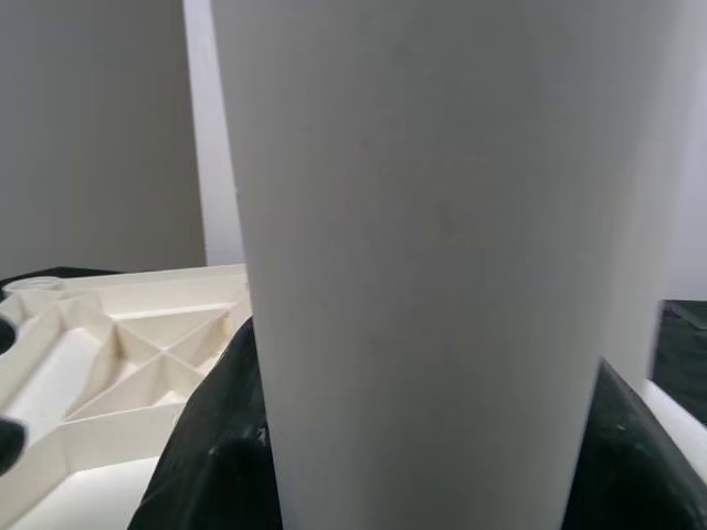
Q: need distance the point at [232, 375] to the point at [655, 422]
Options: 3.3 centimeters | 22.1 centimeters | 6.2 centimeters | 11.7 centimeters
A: 6.2 centimeters
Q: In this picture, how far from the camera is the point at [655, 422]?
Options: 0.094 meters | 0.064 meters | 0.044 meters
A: 0.064 meters
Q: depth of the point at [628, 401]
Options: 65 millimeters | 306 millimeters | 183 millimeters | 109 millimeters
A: 65 millimeters
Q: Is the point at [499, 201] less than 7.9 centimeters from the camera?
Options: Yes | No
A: Yes
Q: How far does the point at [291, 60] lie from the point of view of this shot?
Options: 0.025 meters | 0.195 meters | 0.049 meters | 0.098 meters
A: 0.049 meters
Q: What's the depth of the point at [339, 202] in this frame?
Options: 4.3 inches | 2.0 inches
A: 2.0 inches
